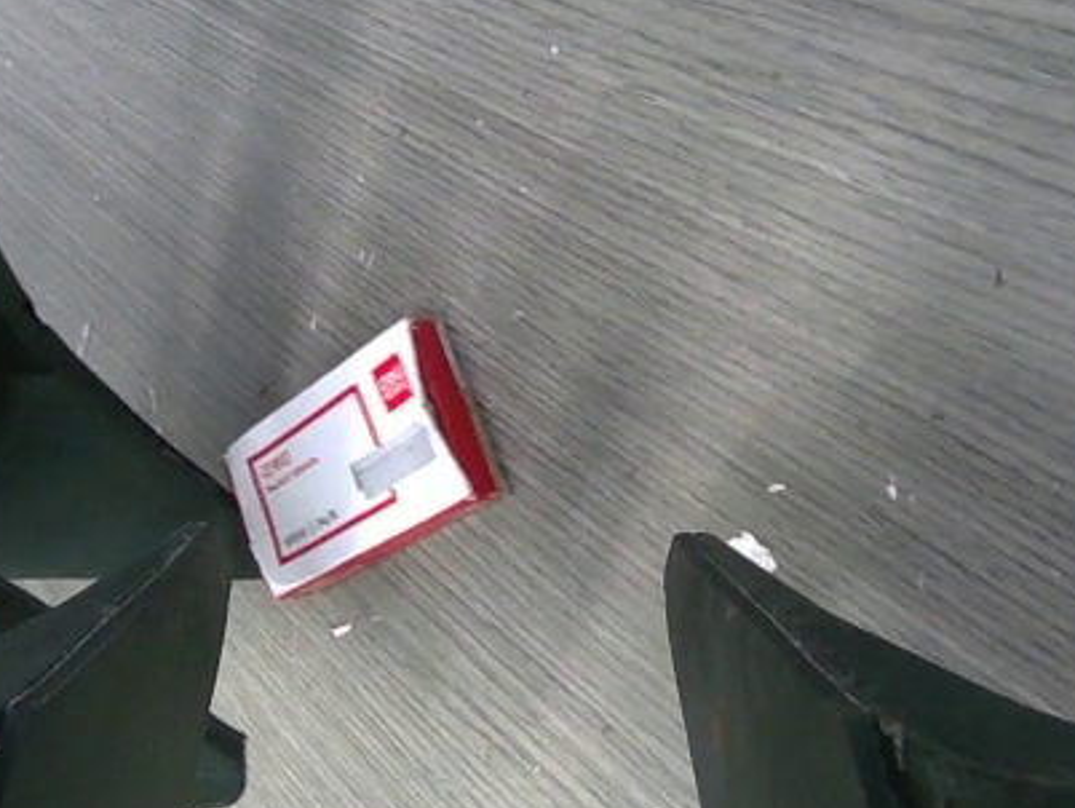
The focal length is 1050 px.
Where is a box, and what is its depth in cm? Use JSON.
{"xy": [375, 456], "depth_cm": 21.7}
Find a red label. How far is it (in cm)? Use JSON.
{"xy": [394, 381], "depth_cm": 21.0}
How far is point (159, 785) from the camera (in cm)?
11.9
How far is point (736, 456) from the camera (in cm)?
17.4
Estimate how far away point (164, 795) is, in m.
0.121
